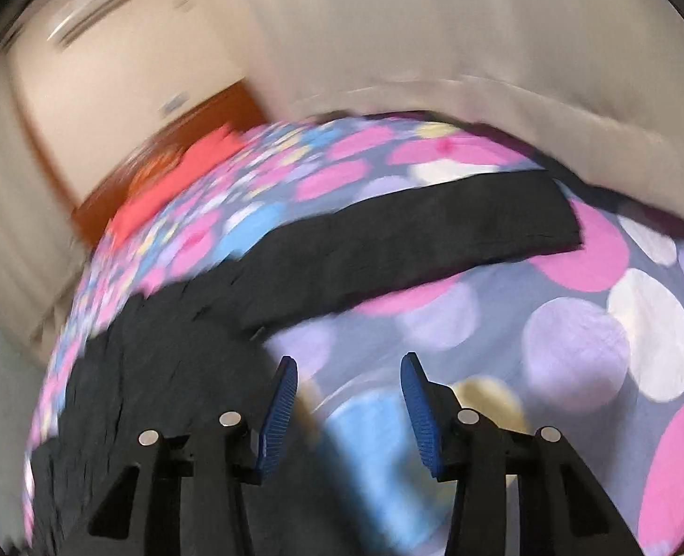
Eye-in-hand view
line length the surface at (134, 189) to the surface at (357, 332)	60 in.
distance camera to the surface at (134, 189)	46 in.
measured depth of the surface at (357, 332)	9 in.
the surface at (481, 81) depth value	11 in.
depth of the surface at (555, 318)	7 in.
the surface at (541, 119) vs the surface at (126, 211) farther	The surface at (126, 211).
